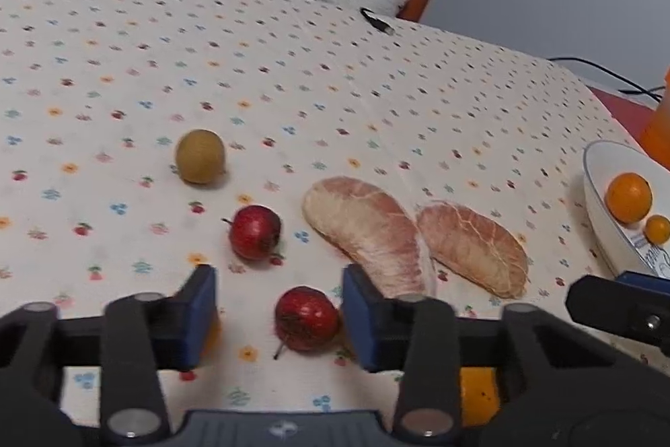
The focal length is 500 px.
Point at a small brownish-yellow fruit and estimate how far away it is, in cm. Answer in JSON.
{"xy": [198, 155], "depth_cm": 23.8}
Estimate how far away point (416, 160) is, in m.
0.319
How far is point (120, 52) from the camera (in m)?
0.324
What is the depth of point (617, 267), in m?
0.265
